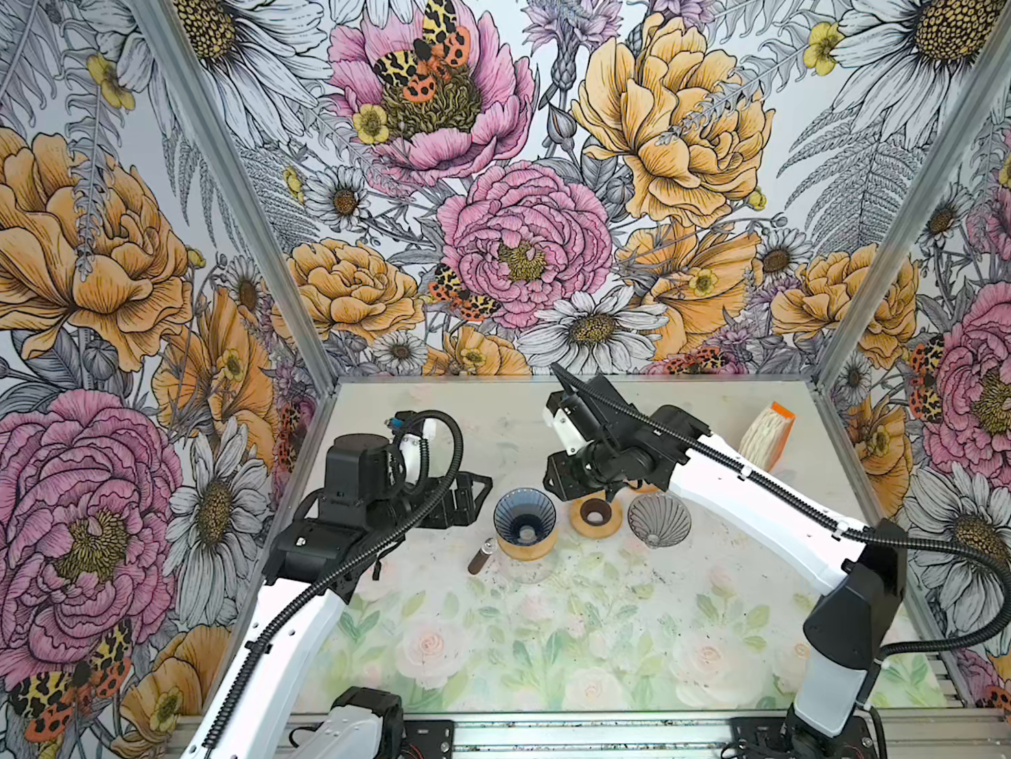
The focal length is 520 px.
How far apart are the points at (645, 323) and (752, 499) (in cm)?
71.4
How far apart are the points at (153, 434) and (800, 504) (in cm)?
83.8
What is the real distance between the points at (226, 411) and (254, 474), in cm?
14.5
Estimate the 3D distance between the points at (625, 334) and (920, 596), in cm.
76.5
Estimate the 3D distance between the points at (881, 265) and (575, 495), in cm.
81.0
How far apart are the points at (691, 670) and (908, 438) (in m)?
0.608
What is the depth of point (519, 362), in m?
1.251
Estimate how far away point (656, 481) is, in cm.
56.2
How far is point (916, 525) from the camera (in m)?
0.972
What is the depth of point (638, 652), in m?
0.845
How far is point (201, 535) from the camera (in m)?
0.833
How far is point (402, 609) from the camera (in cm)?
89.0
